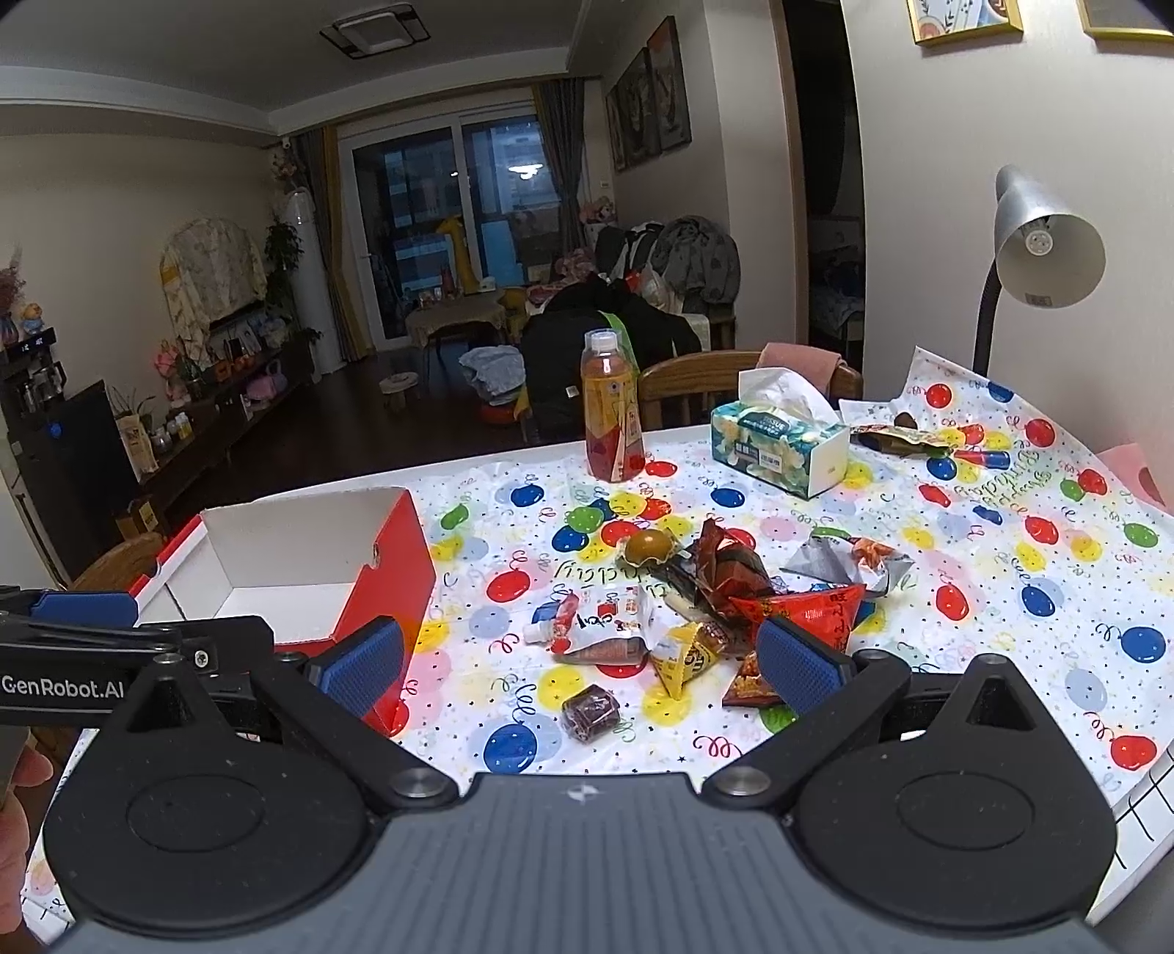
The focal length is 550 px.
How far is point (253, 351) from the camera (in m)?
3.54
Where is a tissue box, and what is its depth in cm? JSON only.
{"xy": [781, 440], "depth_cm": 58.7}
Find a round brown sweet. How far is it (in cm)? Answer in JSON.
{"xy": [649, 544], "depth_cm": 51.7}
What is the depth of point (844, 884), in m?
0.04
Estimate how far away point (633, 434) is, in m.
0.66
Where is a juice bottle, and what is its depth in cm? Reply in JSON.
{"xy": [612, 407], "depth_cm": 63.6}
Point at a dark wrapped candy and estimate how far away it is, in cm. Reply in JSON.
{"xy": [591, 711], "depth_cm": 35.7}
